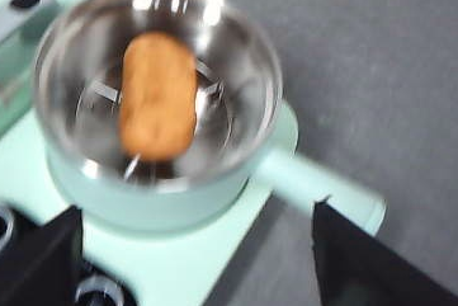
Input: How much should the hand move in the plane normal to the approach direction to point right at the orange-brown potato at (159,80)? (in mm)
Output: Left: 24 millimeters; down: 54 millimeters.
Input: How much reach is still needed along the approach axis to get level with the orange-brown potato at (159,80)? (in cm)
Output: 23.1 centimeters.
